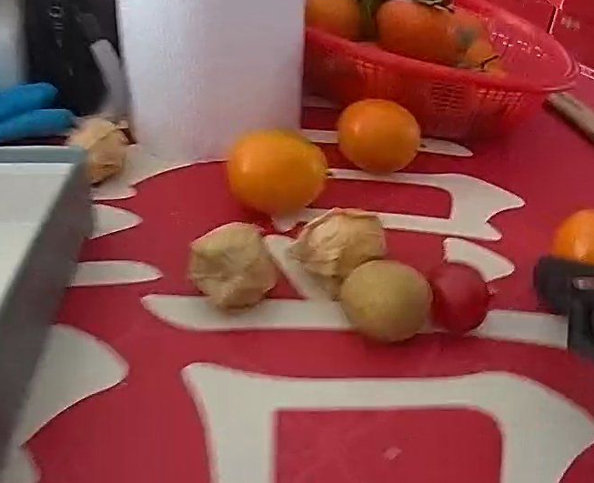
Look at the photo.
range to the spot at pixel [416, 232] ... 22.0 cm
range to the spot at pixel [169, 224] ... 21.2 cm
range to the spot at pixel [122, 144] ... 22.9 cm
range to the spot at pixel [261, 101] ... 23.8 cm
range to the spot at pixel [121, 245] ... 20.3 cm
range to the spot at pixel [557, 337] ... 18.6 cm
